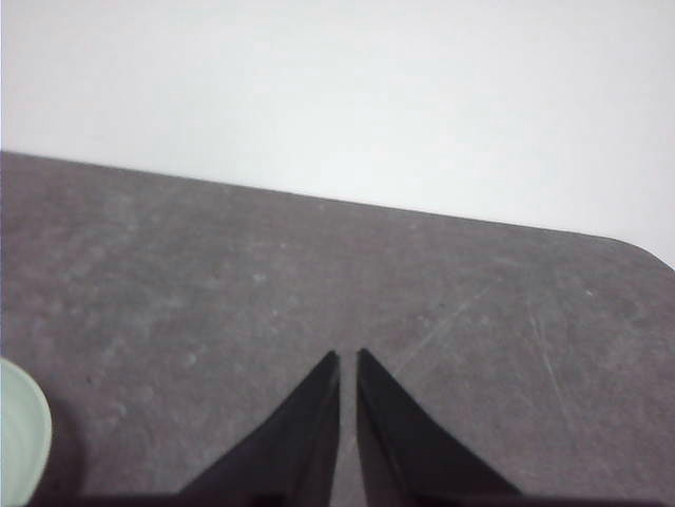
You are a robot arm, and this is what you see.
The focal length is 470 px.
Query: distance gripper fingertips→the plate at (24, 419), in centimeters?
Result: 23.2
